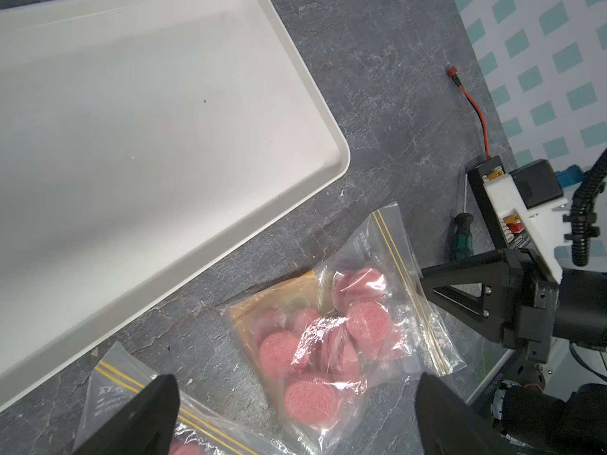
Q: Distance of the yellow zip strip @ (x=411, y=299) from the lens (millimeters)? Roughly is fine. Number only.
A: 290
Q: move needed by the fingertips to reach the tray @ (x=115, y=133), gripper frame
Use millimeters. Roughly is fine.
A: 150 to the left, 57 up and 180 forward
Q: Which way should the end effector shift to line up with the screwdriver @ (x=462, y=238), left or right?
A: right
